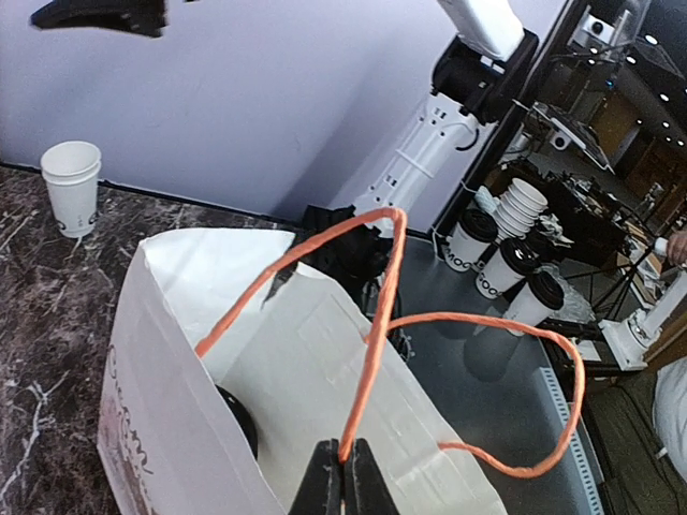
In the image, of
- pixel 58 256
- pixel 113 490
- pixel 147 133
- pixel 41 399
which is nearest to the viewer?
pixel 113 490

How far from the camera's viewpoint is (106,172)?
62.2 cm

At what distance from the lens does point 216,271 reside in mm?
205

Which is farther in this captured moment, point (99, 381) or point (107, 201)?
point (107, 201)

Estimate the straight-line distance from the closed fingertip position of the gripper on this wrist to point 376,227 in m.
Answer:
0.39

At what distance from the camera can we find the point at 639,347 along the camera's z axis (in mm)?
680

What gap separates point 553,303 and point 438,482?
0.54 meters

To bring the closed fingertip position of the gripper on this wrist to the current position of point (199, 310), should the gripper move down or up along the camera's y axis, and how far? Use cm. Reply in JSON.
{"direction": "up", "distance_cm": 2.4}

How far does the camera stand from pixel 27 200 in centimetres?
47.0

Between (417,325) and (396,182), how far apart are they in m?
0.26

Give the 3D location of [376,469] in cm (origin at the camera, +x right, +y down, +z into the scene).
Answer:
(1.0, 4.8, 7.4)

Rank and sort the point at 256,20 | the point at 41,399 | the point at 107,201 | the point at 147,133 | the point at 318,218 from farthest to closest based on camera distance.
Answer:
the point at 318,218, the point at 147,133, the point at 107,201, the point at 256,20, the point at 41,399

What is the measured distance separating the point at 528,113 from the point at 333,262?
1.506ft

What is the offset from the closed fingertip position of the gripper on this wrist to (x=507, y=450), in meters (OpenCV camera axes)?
(0.261, 0.237, 0.375)

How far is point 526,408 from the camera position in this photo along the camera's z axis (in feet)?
1.78

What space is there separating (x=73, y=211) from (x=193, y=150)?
261mm

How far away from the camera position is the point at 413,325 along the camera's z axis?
0.59 m

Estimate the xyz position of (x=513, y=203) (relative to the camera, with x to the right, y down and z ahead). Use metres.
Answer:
(0.356, -0.111, 0.669)

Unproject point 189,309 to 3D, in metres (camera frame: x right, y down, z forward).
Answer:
(-0.084, 0.029, 0.202)

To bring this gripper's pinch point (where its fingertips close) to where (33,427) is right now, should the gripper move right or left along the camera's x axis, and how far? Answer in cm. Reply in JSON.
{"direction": "left", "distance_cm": 32.3}

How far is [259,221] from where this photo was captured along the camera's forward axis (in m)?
0.65

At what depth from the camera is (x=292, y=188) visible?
0.70 m

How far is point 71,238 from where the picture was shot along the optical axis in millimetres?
461

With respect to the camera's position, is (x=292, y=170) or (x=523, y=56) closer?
(x=523, y=56)

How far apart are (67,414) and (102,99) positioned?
520 mm

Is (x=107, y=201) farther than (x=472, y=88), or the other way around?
(x=107, y=201)

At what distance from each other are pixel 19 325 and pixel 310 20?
0.60m
